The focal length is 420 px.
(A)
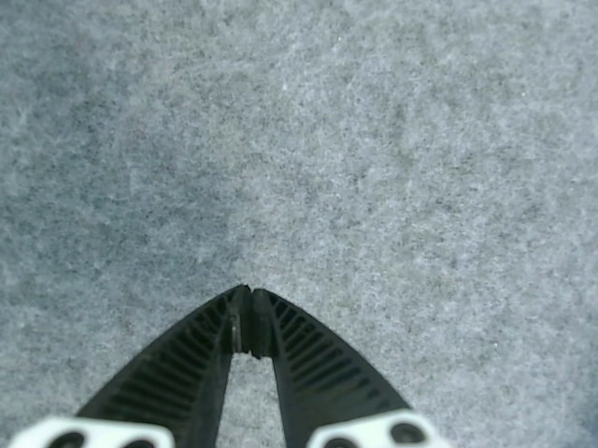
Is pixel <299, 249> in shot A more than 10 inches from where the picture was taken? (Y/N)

N

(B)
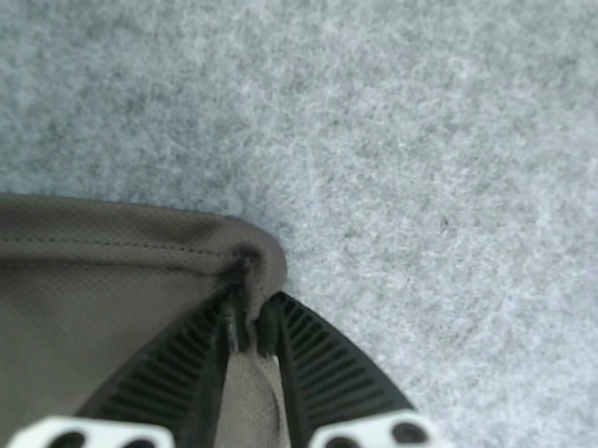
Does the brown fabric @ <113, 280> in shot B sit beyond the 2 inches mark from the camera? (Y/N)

Y

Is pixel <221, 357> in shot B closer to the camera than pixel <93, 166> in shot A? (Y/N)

Y

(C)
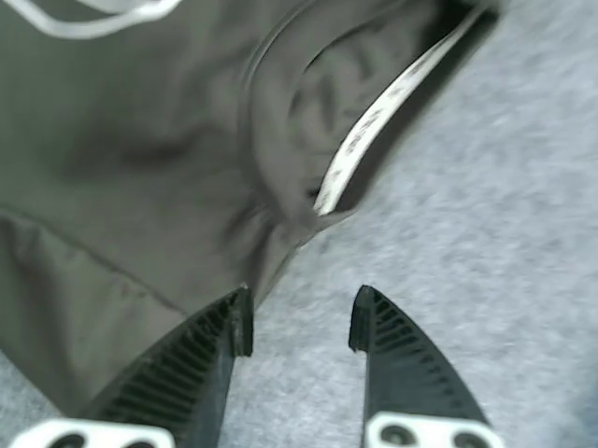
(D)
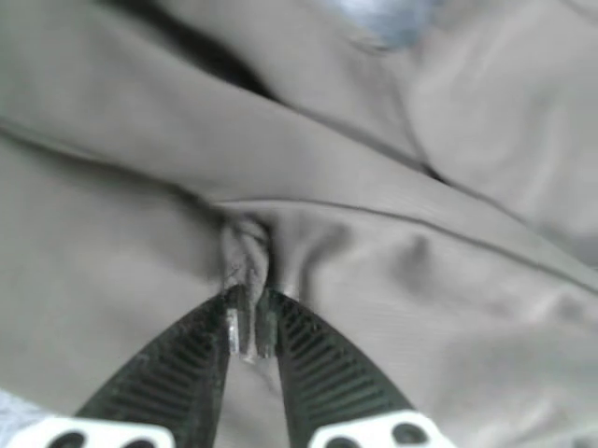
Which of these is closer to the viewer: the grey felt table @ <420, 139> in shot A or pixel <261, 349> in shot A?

Pixel <261, 349> in shot A

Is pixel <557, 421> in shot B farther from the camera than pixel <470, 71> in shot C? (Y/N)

N

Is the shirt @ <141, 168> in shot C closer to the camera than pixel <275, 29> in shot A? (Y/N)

N

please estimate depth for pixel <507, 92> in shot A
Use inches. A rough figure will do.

6 inches

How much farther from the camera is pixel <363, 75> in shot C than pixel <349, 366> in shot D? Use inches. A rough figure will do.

4 inches

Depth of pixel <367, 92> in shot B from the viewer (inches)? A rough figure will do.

5 inches

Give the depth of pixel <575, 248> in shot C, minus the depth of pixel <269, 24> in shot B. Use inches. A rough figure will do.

3 inches

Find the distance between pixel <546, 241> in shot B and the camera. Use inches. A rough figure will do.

5 inches

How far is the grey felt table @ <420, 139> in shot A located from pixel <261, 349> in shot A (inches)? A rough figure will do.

4 inches

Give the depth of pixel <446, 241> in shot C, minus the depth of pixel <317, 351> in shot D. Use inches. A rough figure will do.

4 inches

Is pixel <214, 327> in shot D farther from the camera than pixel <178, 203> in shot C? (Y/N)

N

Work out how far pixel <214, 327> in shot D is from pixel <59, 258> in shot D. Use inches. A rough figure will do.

2 inches

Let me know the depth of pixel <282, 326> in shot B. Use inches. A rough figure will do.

4 inches

